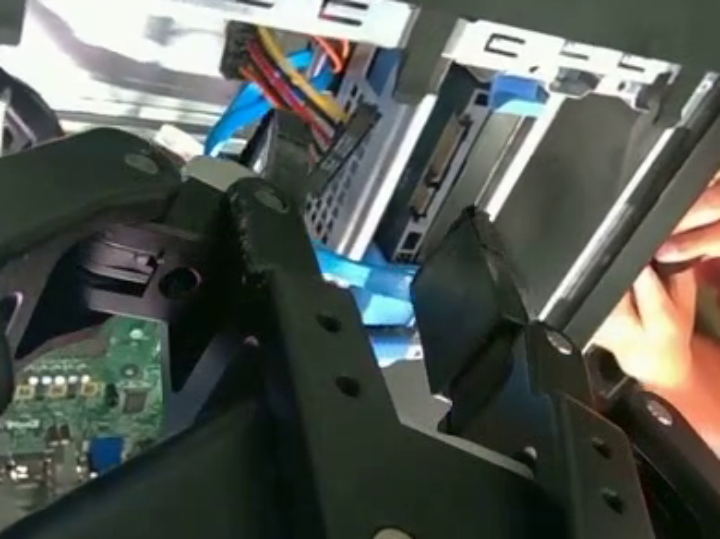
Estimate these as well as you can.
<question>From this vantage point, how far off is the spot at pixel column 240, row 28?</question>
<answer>7.6 in</answer>
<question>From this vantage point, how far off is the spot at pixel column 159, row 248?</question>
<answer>4.3 in</answer>
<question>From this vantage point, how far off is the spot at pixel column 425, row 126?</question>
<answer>9.1 in</answer>
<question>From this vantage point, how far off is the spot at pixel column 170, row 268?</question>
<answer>4.6 in</answer>
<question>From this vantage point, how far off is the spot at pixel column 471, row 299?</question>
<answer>5.6 in</answer>
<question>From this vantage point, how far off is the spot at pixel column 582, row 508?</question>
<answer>3.3 in</answer>
